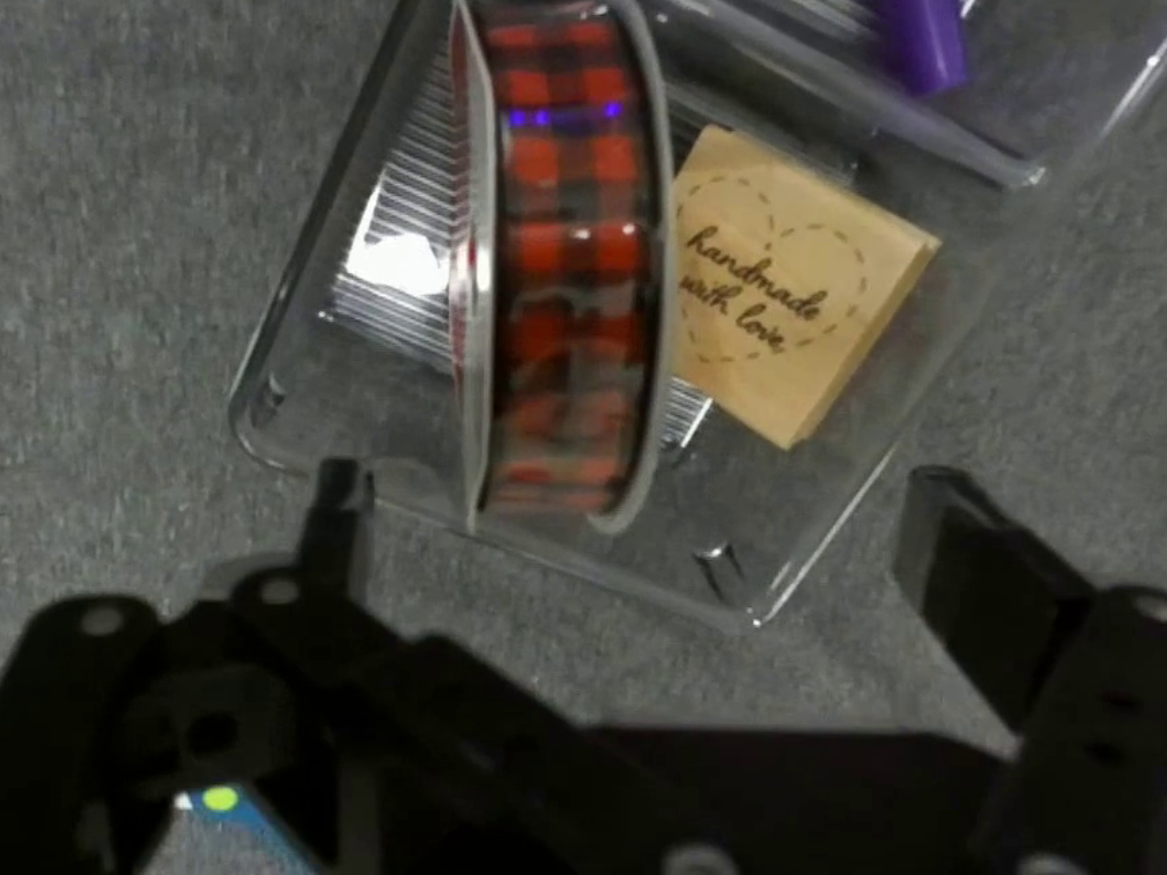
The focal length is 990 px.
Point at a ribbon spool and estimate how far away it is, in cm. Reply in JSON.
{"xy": [565, 264], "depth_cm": 13.1}
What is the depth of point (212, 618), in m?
0.116
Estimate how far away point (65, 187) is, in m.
0.232
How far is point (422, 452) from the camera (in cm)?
26.2
